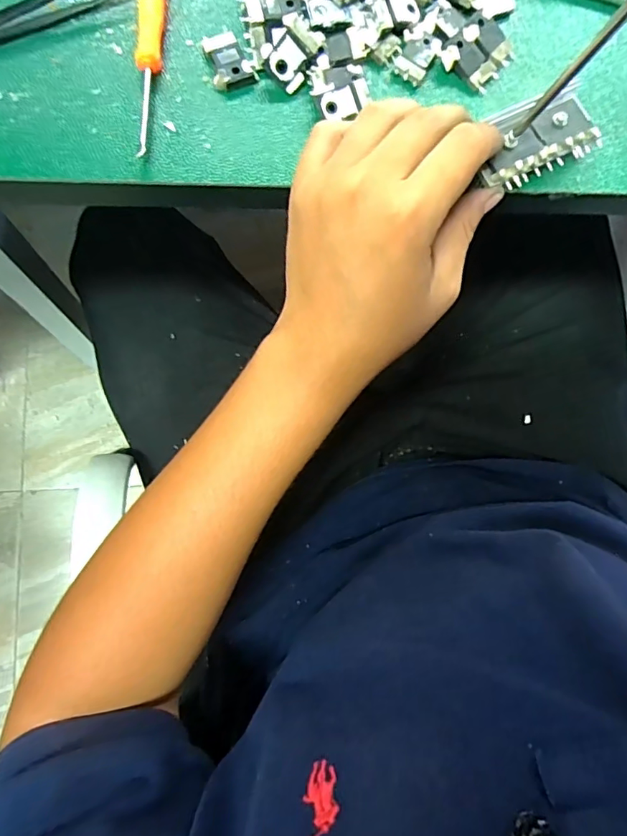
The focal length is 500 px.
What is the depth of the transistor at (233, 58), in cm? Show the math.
Edge pixels: (220, 33), (237, 87)
Physical span ≈ 2.7 cm
Apparent span = √((237 − 220)² + (87 − 33)²) = 57 px
Depth = focal length × physical span ÷ apparent span = 500 × 2.7 ÷ 57 = 23.7 cm
